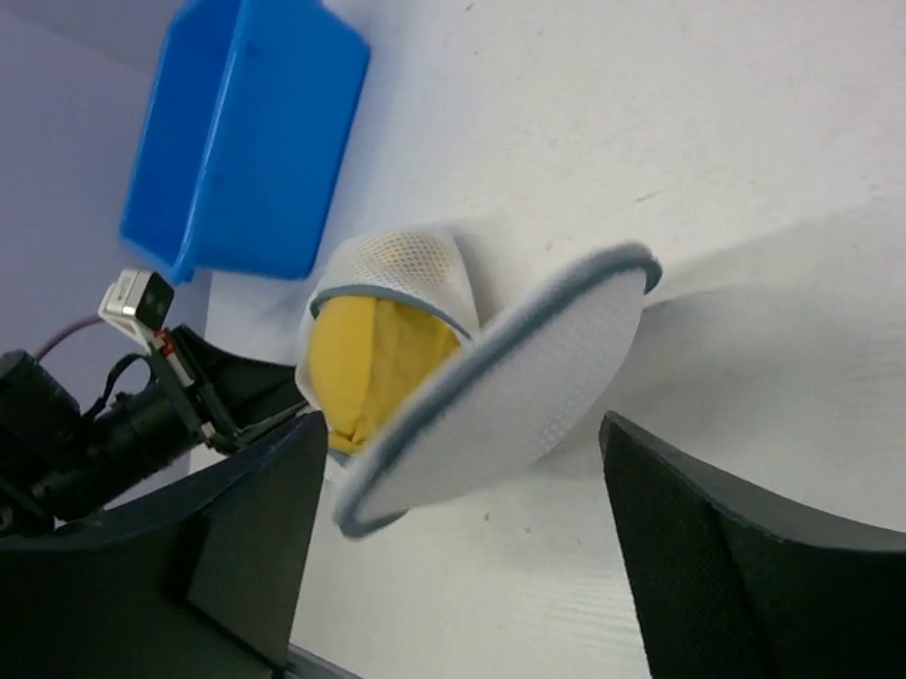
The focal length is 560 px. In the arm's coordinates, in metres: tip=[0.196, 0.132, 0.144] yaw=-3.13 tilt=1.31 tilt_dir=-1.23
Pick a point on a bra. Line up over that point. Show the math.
Bra: pixel (371, 361)
Going straight down, the gripper lands at: (701, 446)
Gap right in the image ≈ -0.145 m
Gap up in the image ≈ 0.053 m
Image right, in the arm's axes = (cos(yaw), sin(yaw)) = (cos(-3.13), sin(-3.13)) = (-1.000, -0.012)
Image up, in the arm's axes = (-sin(yaw), cos(yaw)) = (0.012, -1.000)
Move = gap right × image right + gap up × image up = -0.145 × (-1.000, -0.012) + 0.053 × (0.012, -1.000) = (0.146, -0.051) m
New position = tip + move = (0.196, 0.132) + (0.146, -0.051) = (0.342, 0.081) m
Length of the move = √(0.146² + (-0.051)²) = 0.155 m
Lined up already (within 0.02 m)? 0.155 ≥ 0.02, so no
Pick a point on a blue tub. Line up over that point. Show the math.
Blue tub: pixel (242, 135)
Going straight down, the gripper lands at: (701, 446)
Gap right in the image ≈ -0.310 m
Gap up in the image ≈ 0.276 m
Image right, in the arm's axes = (cos(yaw), sin(yaw)) = (cos(-3.13), sin(-3.13)) = (-1.000, -0.012)
Image up, in the arm's axes = (-sin(yaw), cos(yaw)) = (0.012, -1.000)
Move = gap right × image right + gap up × image up = -0.310 × (-1.000, -0.012) + 0.276 × (0.012, -1.000) = (0.313, -0.272) m
New position = tip + move = (0.196, 0.132) + (0.313, -0.272) = (0.509, -0.140) m
Length of the move = √(0.313² + (-0.272)²) = 0.415 m
Lined up already (within 0.02 m)? 0.415 ≥ 0.02, so no
